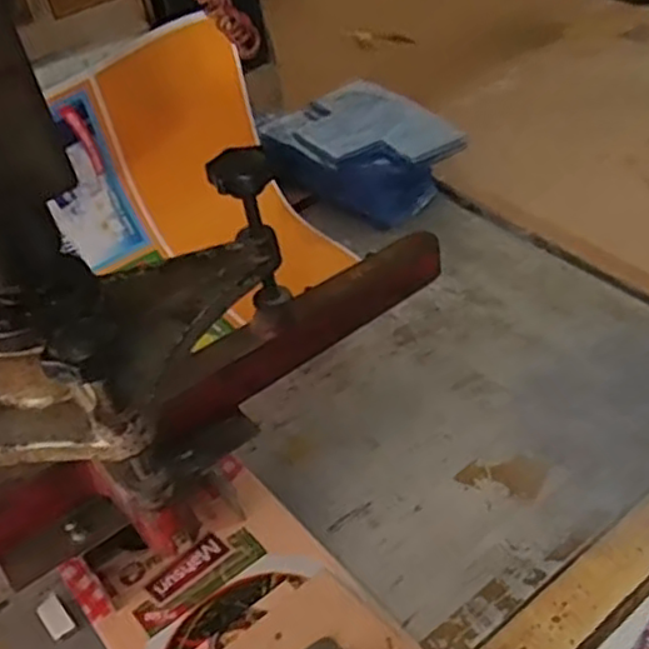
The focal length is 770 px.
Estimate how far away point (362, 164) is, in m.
0.675
